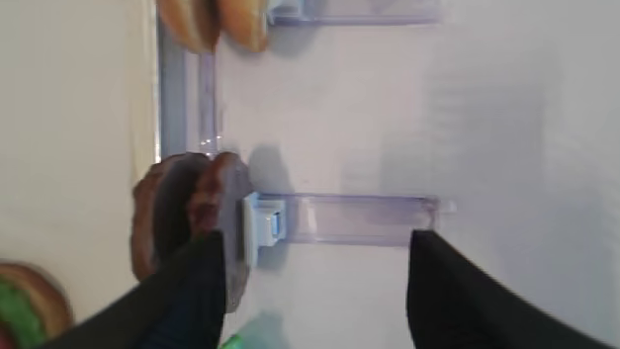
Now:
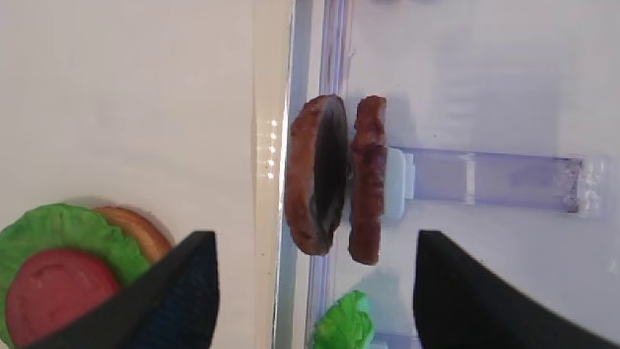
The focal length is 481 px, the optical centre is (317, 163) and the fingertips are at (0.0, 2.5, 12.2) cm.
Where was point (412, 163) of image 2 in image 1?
[282, 209]
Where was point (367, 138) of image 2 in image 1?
[201, 199]
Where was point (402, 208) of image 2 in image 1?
[255, 256]
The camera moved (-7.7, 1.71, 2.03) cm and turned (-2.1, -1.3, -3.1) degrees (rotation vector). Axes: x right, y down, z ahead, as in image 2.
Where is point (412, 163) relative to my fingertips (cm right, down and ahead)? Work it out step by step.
Same point in image 1: (282, 209)
Lens distortion: small
Corrected for the turn = (282, 209) rotated by (2.1, 1.3, 3.1) degrees = (291, 190)
Shift in x = 291 - 412 = -121 px
Pixels from centre = 291 - 317 = -26 px
Depth = (focal length × move right - pixels from centre × move ahead) / shift = (481 × (-7.7) - (-26) × 2.03) / (-121) = (-3703.7 - (-52.78)) / (-121) = -3650.92 / (-121) = 30.2 cm
Right of the camera = (x - centre x) × depth / focal length = (412 - 317) × 30.2 / 481 = 6.0 cm
Down from the camera = (y - centre y) × depth / focal length = (163 - 163) × 30.2 / 481 = 0.0 cm
From the fingertips = (right, down, depth) - fingertips = (6.0, 0.0, 30.2) - (0.0, 2.5, 12.2) = (6.0, -2.5, 18.0) cm
Would the fingertips close on that exact spot? no
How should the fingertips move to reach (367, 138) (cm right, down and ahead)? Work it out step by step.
Same point in image 1: (201, 199)
Lens distortion: small
Corrected for the turn = (201, 199) rotated by (2.1, 1.3, 3.1) degrees = (211, 175)
Shift in x = 211 - 367 = -156 px
Pixels from centre = 211 - 317 = -106 px
Depth = (focal length × move right - pixels from centre × move ahead) / shift = (481 × (-7.7) - (-106) × 2.03) / (-156) = (-3703.7 - (-215.18)) / (-156) = -3488.52 / (-156) = 22.4 cm
Right of the camera = (x - centre x) × depth / focal length = (367 - 317) × 22.4 / 481 = 2.3 cm
Down from the camera = (y - centre y) × depth / focal length = (138 - 163) × 22.4 / 481 = -1.2 cm
From the fingertips = (right, down, depth) - fingertips = (2.3, -1.2, 22.4) - (0.0, 2.5, 12.2) = (2.3, -3.7, 10.2) cm
Would the fingertips close on that exact spot? no
